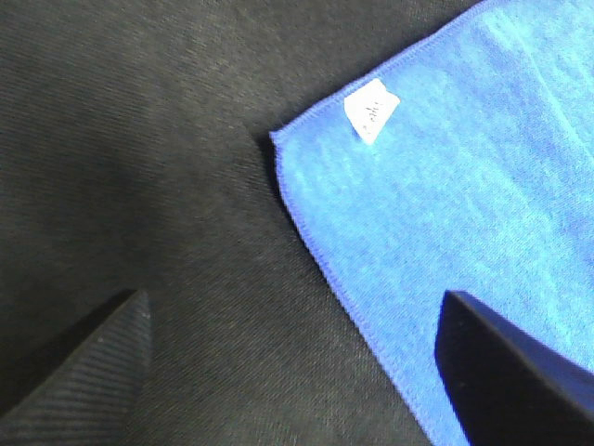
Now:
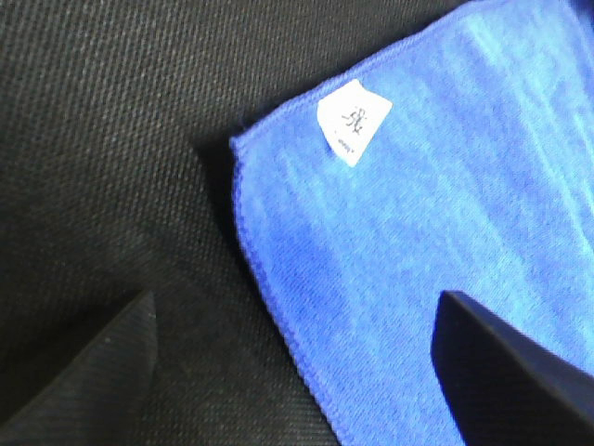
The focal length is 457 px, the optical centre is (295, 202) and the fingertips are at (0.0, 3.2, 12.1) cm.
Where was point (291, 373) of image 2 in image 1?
[328, 291]
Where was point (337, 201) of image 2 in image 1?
[363, 171]
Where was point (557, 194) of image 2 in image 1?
[581, 157]
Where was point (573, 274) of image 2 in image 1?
out of view
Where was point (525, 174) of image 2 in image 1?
[546, 140]
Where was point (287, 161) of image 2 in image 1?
[322, 144]
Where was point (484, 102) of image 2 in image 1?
[501, 83]
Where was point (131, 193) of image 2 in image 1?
[216, 171]
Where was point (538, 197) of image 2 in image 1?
[561, 160]
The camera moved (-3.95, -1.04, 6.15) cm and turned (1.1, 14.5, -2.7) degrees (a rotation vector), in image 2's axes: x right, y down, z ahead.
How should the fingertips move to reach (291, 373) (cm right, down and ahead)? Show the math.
Same point in image 1: (328, 291)
Lens distortion: small
With the camera's turn undone = (328, 291) rotated by (-1.1, -14.5, 2.7) degrees = (207, 300)
Parallax in x = 207 − 291 = -84 px
Pixels from centre = 207 − 295 = -88 px
Depth = (focal length × move right − pixels from centre × move ahead) ÷ parallax = (457 × (-3.95) − (-88) × 6.15) ÷ (-84) = (-1805.15 − (-541.2)) ÷ (-84) = -1263.95 ÷ (-84) = 15.0 cm
Right of the camera = (x − centre x) × depth ÷ focal length = (291 − 295) × 15.0 ÷ 457 = -0.1 cm
Down from the camera = (y − centre y) × depth ÷ focal length = (373 − 202) × 15.0 ÷ 457 = 5.6 cm
Offset = (right, down, depth) − fingertips = (-0.1, 5.6, 15.0) − (0.0, 3.2, 12.1) = (-0.1, 2.4, 2.9) cm
If I closed now, would that point be between the fingertips? no
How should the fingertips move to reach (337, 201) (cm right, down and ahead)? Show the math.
Same point in image 1: (363, 171)
Lens distortion: small
With the camera's turn undone = (363, 171) rotated by (-1.1, -14.5, 2.7) degrees = (248, 180)
Parallax in x = 248 − 337 = -89 px
Pixels from centre = 248 − 295 = -47 px
Depth = (focal length × move right − pixels from centre × move ahead) ÷ parallax = (457 × (-3.95) − (-47) × 6.15) ÷ (-89) = (-1805.15 − (-289.05)) ÷ (-89) = -1516.1 ÷ (-89) = 17.0 cm
Right of the camera = (x − centre x) × depth ÷ focal length = (337 − 295) × 17.0 ÷ 457 = 1.6 cm
Down from the camera = (y − centre y) × depth ÷ focal length = (201 − 202) × 17.0 ÷ 457 = 0.0 cm
Offset = (right, down, depth) − fingertips = (1.6, 0.0, 17.0) − (0.0, 3.2, 12.1) = (1.6, -3.2, 4.9) cm
If I closed now, would that point be between the fingertips? no
